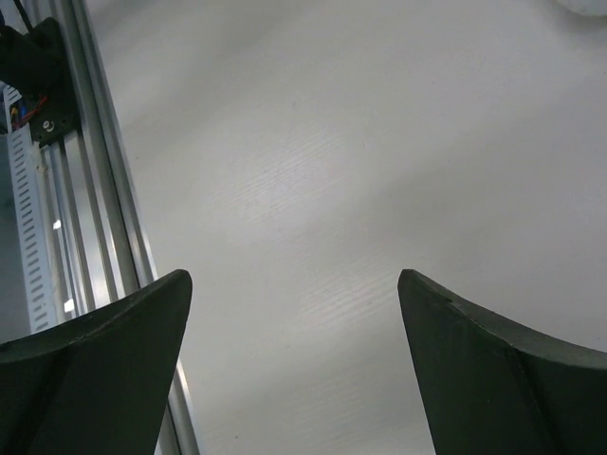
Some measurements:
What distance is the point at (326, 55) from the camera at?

Approx. 14.2 in

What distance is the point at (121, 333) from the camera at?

Approx. 3.6 in

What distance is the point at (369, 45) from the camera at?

Approx. 13.7 in

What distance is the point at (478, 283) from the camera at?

Approx. 10.7 in

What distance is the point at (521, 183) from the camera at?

Approx. 10.9 in

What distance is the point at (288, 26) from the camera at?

Approx. 15.2 in

